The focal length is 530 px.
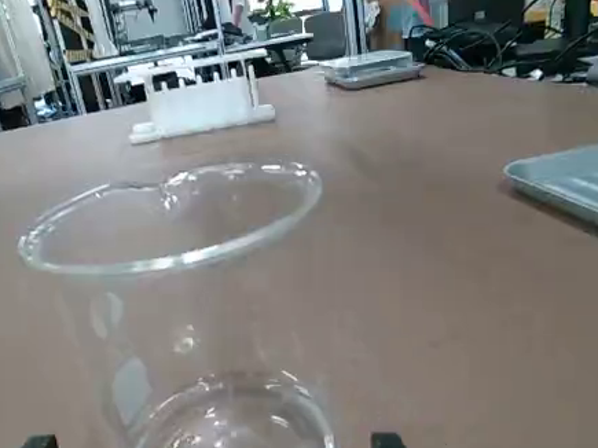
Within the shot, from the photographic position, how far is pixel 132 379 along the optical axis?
0.690 ft

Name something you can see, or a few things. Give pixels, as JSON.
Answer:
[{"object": "glass", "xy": [186, 357]}]

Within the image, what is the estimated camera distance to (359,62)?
101.5 cm

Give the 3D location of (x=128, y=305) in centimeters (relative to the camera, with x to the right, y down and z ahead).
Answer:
(-7.5, 3.6, 22.6)

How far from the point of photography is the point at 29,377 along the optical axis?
0.243m

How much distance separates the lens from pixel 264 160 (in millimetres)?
583

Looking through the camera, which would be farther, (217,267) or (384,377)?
(217,267)

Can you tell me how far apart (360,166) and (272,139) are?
20.4 centimetres

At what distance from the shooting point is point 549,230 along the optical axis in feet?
1.054

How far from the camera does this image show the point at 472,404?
0.194 m

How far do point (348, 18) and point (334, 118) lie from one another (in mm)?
727

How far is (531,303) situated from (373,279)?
7.8 cm

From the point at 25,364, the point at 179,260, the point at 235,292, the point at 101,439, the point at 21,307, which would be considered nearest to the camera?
the point at 179,260

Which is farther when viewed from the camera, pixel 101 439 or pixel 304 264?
pixel 304 264

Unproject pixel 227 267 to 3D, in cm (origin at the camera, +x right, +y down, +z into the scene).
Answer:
(-4.4, 2.6, 31.9)

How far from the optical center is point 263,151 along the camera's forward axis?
62.1cm

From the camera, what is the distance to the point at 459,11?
1224mm

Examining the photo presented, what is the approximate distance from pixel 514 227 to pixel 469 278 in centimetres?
7.2
